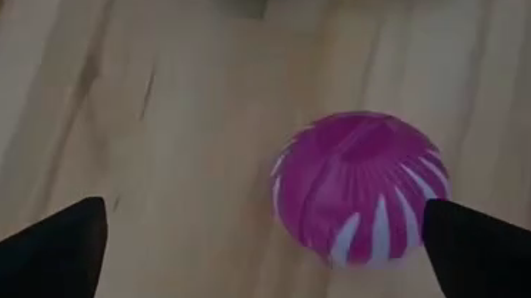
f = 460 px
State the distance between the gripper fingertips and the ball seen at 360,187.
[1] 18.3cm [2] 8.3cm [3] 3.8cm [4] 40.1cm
[3] 3.8cm
